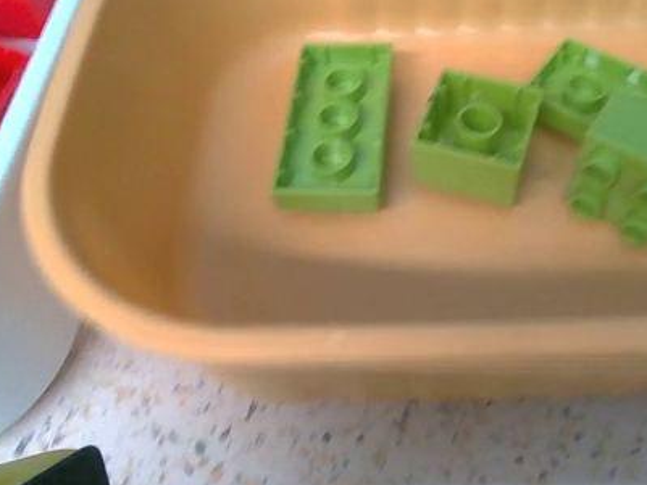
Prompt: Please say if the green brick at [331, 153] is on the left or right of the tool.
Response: left

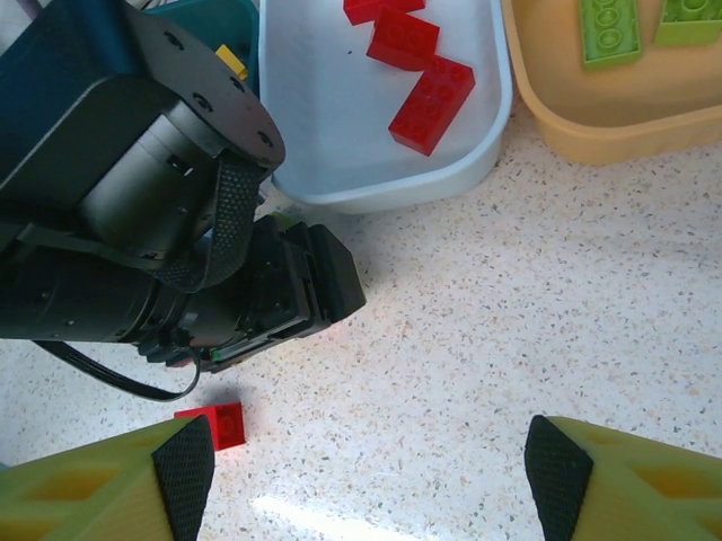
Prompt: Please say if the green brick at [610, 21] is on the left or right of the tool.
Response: right

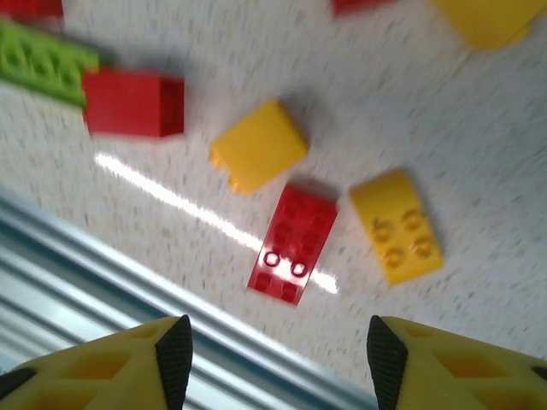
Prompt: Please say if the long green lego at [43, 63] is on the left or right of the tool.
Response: left

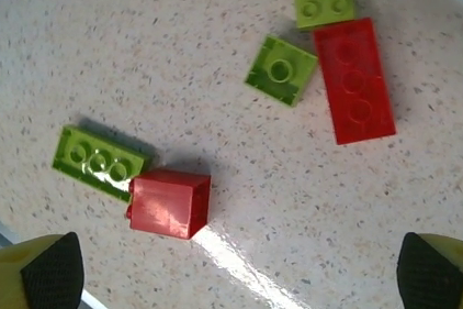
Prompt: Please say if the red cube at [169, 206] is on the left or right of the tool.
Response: left

